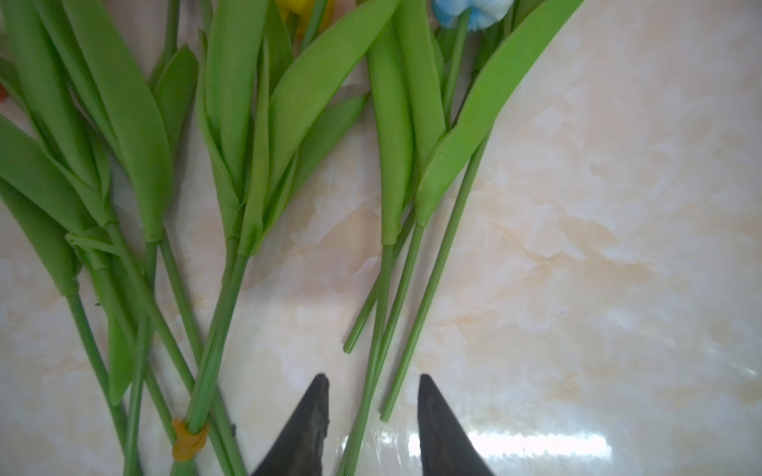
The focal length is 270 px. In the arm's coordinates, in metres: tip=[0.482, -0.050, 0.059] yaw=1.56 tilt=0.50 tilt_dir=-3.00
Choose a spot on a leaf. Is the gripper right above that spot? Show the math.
Leaf: pixel (504, 71)
Where the gripper would land: (375, 348)
Offset right in the picture: about 0.054 m
Offset up in the picture: about 0.113 m
Picture right, in the arm's axes = (cos(yaw), sin(yaw)) = (cos(1.56), sin(1.56)) = (0.011, 1.000)
Picture up, in the arm's axes = (-sin(yaw), cos(yaw)) = (-1.000, 0.011)
Move = offset right * picture right + offset up * picture up = 0.054 * (0.011, 1.000) + 0.113 * (-1.000, 0.011) = (-0.112, 0.055) m
Target = tip + move = (0.482, -0.050) + (-0.112, 0.055) = (0.370, 0.005) m
Distance to move = sqrt((-0.112)^2 + 0.055^2) = 0.125 m
Lined up (within 0.02 m)? 0.125 >= 0.02, so no
